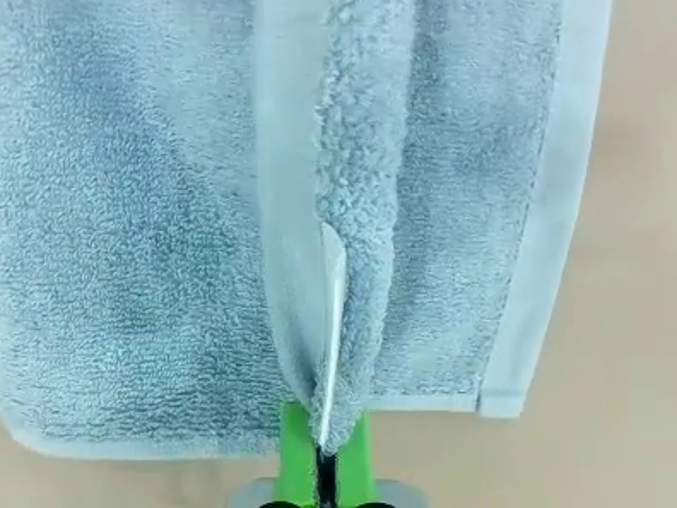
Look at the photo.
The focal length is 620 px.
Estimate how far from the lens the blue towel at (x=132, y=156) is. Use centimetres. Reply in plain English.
The blue towel at (x=132, y=156) sits 14.5 cm from the camera.

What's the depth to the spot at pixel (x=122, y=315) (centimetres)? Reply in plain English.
Looking through the camera, the spot at pixel (x=122, y=315) is about 15.7 cm away.

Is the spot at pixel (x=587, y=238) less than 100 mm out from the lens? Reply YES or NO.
NO

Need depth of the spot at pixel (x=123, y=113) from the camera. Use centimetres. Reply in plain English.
The spot at pixel (x=123, y=113) appears at a camera distance of 14.1 cm.

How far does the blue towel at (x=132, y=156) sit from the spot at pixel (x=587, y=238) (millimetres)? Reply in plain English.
The spot at pixel (x=587, y=238) and the blue towel at (x=132, y=156) are 141 mm apart.

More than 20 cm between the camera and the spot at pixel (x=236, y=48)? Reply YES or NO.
NO

